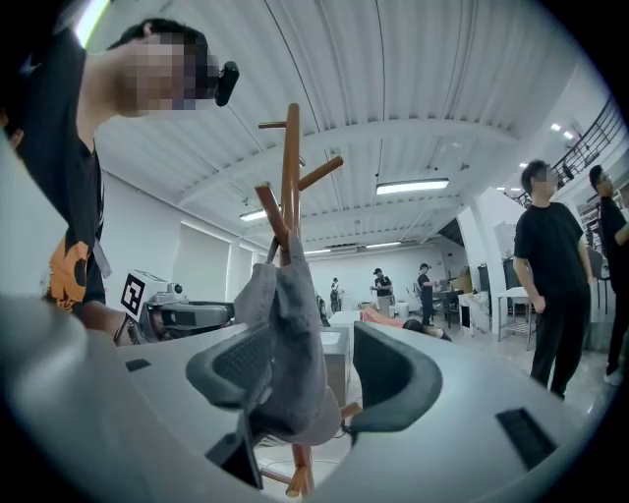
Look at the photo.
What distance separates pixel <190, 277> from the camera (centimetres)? About 264.1 centimetres.
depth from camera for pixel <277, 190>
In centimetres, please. About 245.3 centimetres.
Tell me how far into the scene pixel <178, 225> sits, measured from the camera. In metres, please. About 2.348 metres.
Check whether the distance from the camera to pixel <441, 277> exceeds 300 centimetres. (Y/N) Y.
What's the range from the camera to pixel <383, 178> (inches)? About 87.8 inches.
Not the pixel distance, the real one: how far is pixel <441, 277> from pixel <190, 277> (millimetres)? About 7548 millimetres.
